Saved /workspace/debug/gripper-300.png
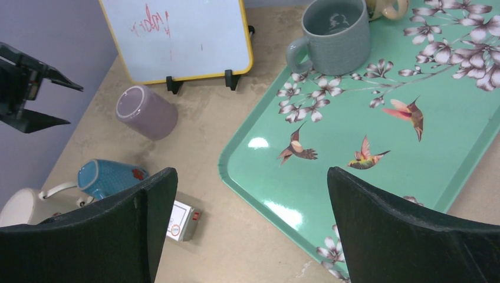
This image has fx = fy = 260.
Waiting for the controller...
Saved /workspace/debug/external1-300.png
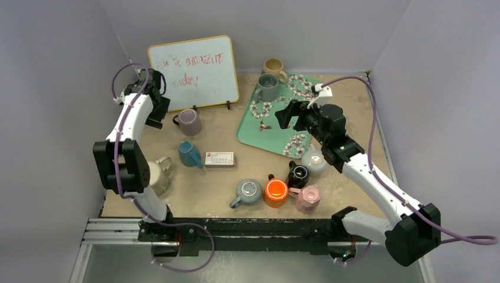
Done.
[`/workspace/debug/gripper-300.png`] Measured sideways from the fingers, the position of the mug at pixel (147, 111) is 19.7 centimeters to the left.
